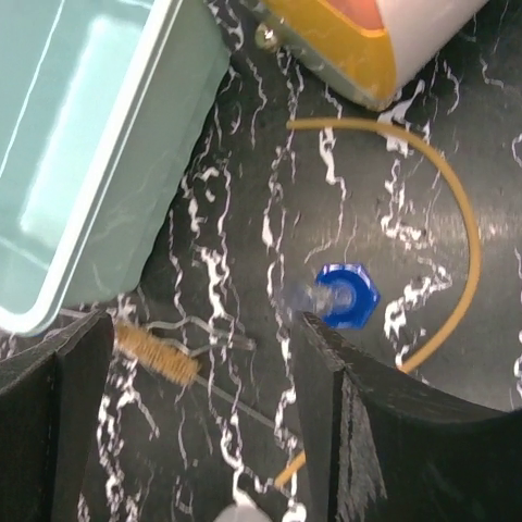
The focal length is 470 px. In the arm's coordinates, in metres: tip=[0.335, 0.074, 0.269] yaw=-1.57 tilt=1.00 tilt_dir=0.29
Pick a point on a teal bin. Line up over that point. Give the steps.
Teal bin: at (11, 141)
Going straight down, the gripper lands at: (333, 307)
Gap right in the picture ~ -0.304 m
Gap up in the picture ~ 0.162 m
Picture right, in the arm's axes = (cos(yaw), sin(yaw)) = (cos(-1.57), sin(-1.57)) = (0.001, -1.000)
Picture up, in the arm's axes = (-sin(yaw), cos(yaw)) = (1.000, 0.001)
Move = gap right * picture right + gap up * picture up = -0.304 * (0.001, -1.000) + 0.162 * (1.000, 0.001) = (0.162, 0.304) m
Goal = tip + move = (0.335, 0.074) + (0.162, 0.304) = (0.497, 0.378) m
Length of the move = sqrt(0.162**2 + 0.304**2) = 0.344 m
Lined up before moving (within 0.02 m)? 0.344 >= 0.02, so no
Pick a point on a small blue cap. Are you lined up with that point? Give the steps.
Small blue cap: at (346, 296)
Going straight down, the gripper lands at: (333, 307)
Gap right in the picture ~ 0.010 m
Gap up in the picture ~ 0.009 m
Picture right, in the arm's axes = (cos(yaw), sin(yaw)) = (cos(-1.57), sin(-1.57)) = (0.001, -1.000)
Picture up, in the arm's axes = (-sin(yaw), cos(yaw)) = (1.000, 0.001)
Move = gap right * picture right + gap up * picture up = 0.010 * (0.001, -1.000) + 0.009 * (1.000, 0.001) = (0.009, -0.010) m
Goal = tip + move = (0.335, 0.074) + (0.009, -0.010) = (0.344, 0.064) m
Length of the move = sqrt(0.009**2 + (-0.010)**2) = 0.013 m
Lined up (within 0.02 m)? 0.013 < 0.02, so yes
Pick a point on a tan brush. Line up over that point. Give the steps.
Tan brush: at (154, 353)
Going straight down, the gripper lands at: (333, 307)
Gap right in the picture ~ -0.157 m
Gap up in the picture ~ -0.042 m
Picture right, in the arm's axes = (cos(yaw), sin(yaw)) = (cos(-1.57), sin(-1.57)) = (0.001, -1.000)
Picture up, in the arm's axes = (-sin(yaw), cos(yaw)) = (1.000, 0.001)
Move = gap right * picture right + gap up * picture up = -0.157 * (0.001, -1.000) + (-0.042) * (1.000, 0.001) = (-0.042, 0.157) m
Goal = tip + move = (0.335, 0.074) + (-0.042, 0.157) = (0.293, 0.231) m
Length of the move = sqrt((-0.042)**2 + 0.157**2) = 0.163 m
Lined up before moving (within 0.02 m)? 0.163 >= 0.02, so no
